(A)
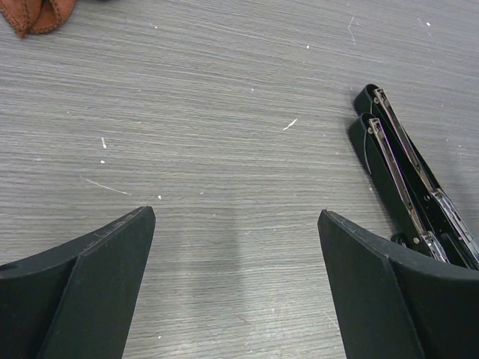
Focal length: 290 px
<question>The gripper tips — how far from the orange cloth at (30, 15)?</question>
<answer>263 mm.</answer>
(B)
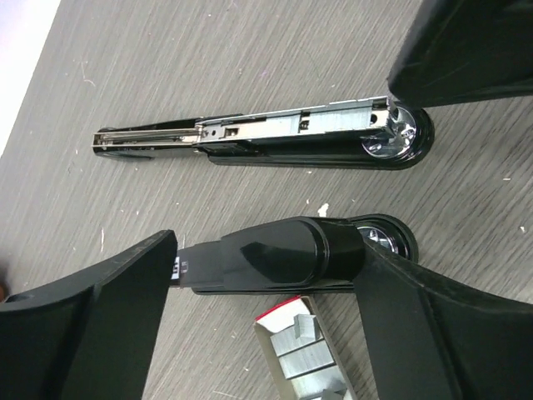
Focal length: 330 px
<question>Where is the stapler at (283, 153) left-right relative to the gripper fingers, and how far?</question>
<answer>Right 12 mm.</answer>
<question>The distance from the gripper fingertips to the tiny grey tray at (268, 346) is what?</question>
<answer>94 mm.</answer>
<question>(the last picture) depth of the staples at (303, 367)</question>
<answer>187 mm.</answer>
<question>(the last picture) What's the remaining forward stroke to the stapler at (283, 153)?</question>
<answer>70 mm.</answer>
